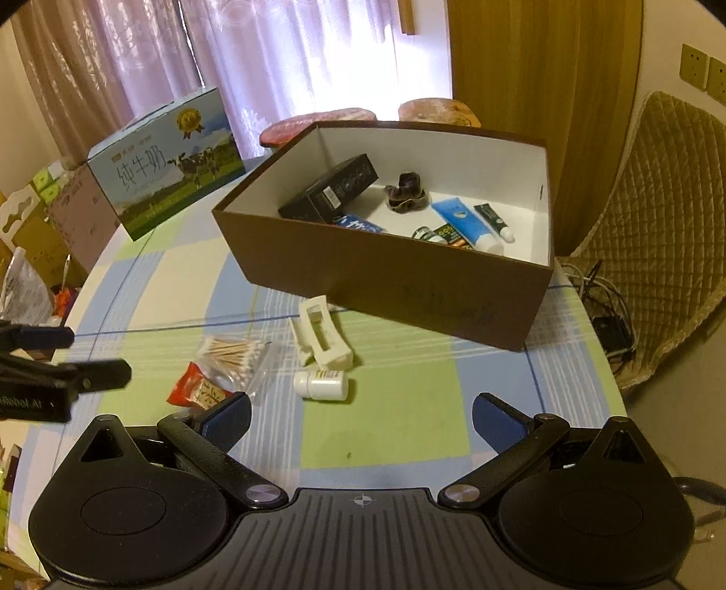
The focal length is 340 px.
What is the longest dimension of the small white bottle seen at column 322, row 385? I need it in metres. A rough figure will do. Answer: around 0.05 metres
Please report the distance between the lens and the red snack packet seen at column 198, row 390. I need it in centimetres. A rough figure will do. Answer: around 30 centimetres
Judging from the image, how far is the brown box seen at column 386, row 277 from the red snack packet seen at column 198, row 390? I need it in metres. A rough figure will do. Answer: around 0.21 metres
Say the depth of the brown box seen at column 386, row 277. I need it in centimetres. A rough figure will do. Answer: around 31 centimetres
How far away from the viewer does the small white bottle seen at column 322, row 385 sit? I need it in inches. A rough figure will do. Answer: around 12 inches
